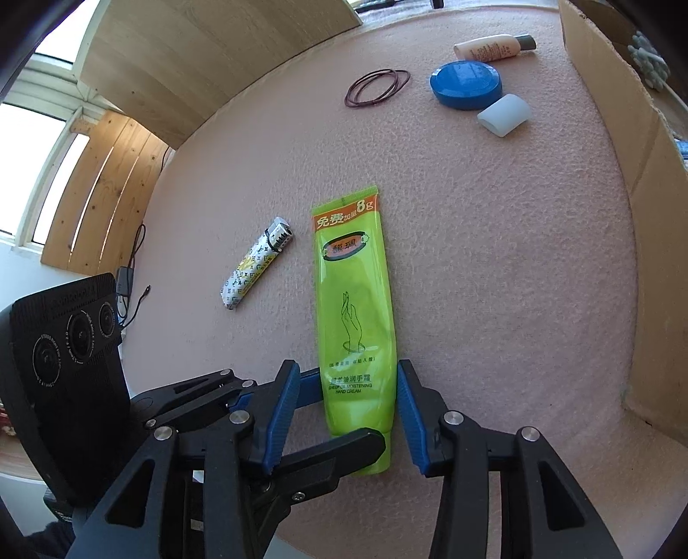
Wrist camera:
depth from camera for pixel x=355, y=436
0.088m

Estimate the true distance between pixel x=319, y=217 and pixel x=166, y=396.
0.147m

What distance is pixel x=537, y=249 from the camera at?
0.098m

Pick the nearer of pixel x=319, y=217 and pixel x=223, y=407.
Pixel x=223, y=407

What's the distance to pixel x=166, y=396 from the camera position?
0.125m

Pixel x=442, y=443 is how far from the camera?
0.069m

Determine the distance from pixel x=537, y=249 to pixel x=355, y=436.
0.113m

How far is pixel x=384, y=247 from pixel x=223, y=407?
0.123m

